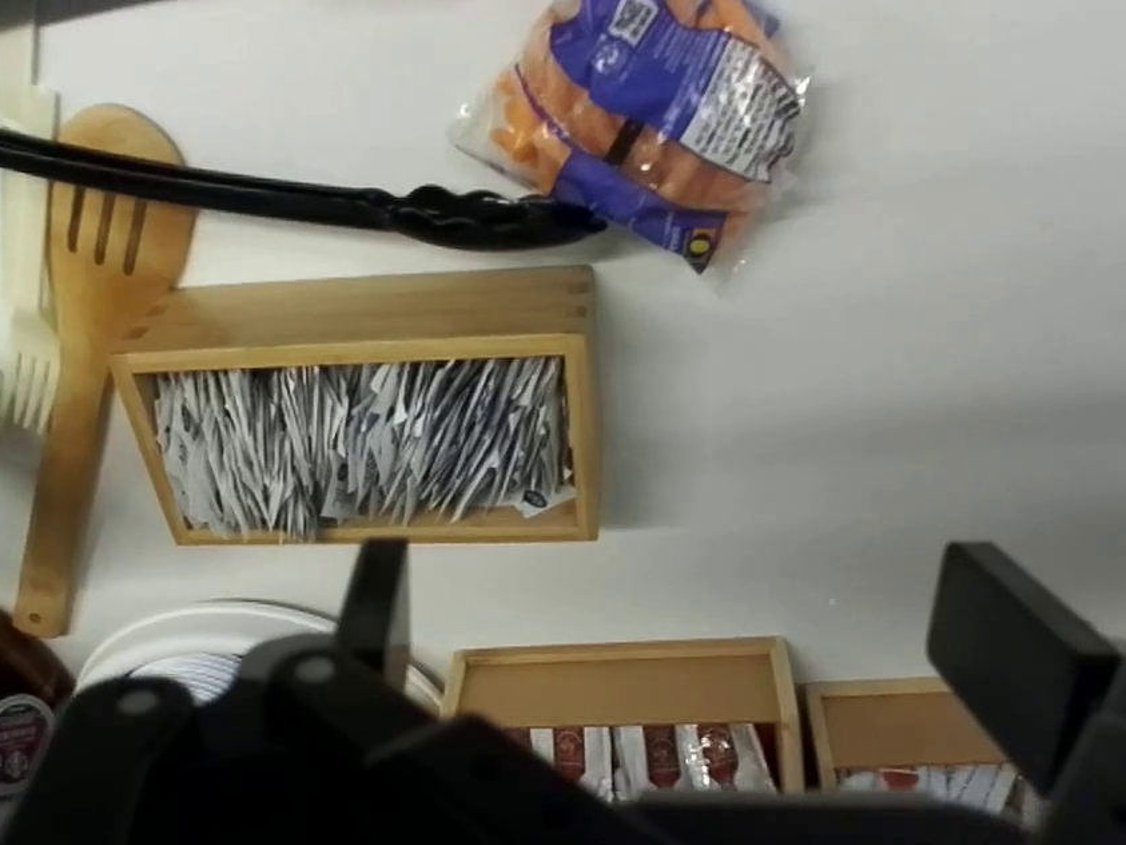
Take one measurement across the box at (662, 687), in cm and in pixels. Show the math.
Physical size ~ 15.4 cm
Endpoints: (488, 649), (798, 718)
Size in the image = sqrt((798 - 488)**2 + (718 - 649)**2) = 318 px
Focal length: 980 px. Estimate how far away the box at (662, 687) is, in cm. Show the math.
Distance from the camera = focal length * physical size / size in the image = 980 * 15.4 / 318 = 47.5 cm
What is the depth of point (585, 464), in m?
0.361
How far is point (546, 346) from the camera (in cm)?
33.4
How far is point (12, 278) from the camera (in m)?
0.408
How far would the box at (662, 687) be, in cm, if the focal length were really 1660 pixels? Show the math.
Distance from the camera = focal length * physical size / size in the image = 1660 * 15.4 / 318 = 80.4 cm
